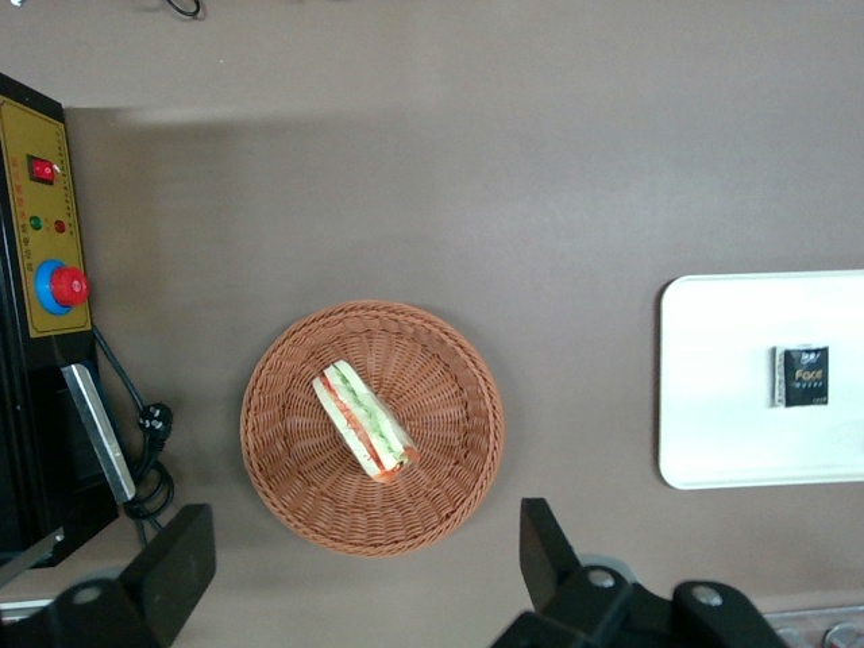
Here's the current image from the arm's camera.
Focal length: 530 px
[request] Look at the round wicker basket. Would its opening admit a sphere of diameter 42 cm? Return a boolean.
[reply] false
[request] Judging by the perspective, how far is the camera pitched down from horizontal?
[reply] 85 degrees
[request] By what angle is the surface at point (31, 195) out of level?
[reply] 87 degrees
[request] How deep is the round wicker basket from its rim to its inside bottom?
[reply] 5 cm
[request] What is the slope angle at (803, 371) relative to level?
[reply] 2 degrees
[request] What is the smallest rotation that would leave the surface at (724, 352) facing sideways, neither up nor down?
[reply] 90 degrees
